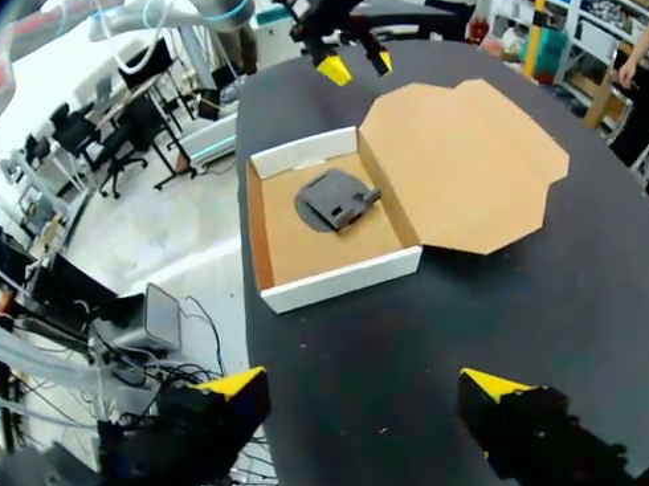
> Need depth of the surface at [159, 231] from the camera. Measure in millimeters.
1528 millimeters, roughly.
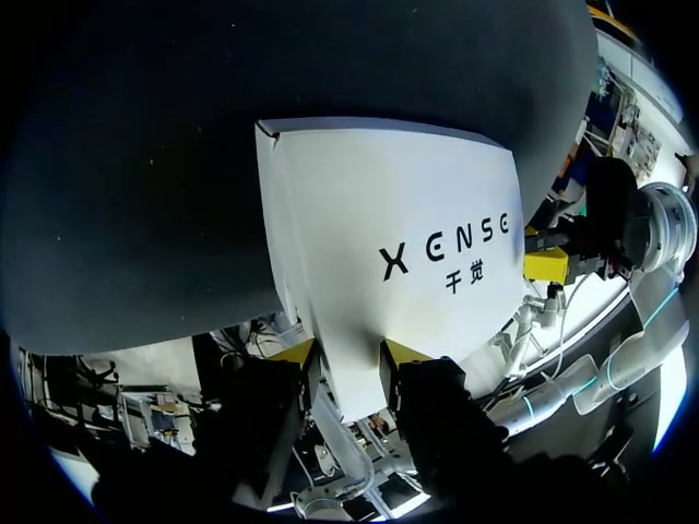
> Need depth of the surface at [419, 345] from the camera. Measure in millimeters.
118 millimeters, roughly.
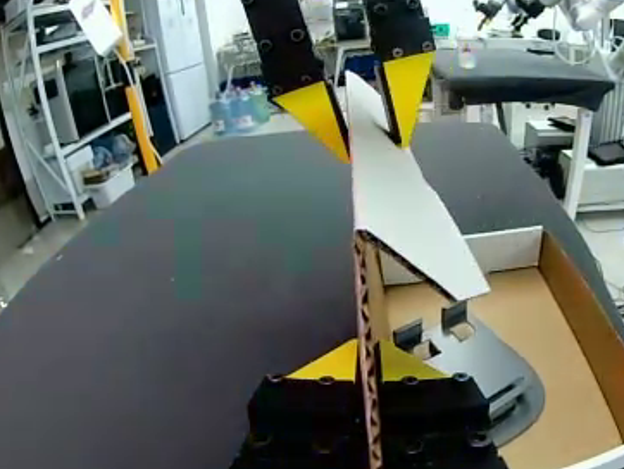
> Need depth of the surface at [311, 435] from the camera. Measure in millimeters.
74 millimeters, roughly.
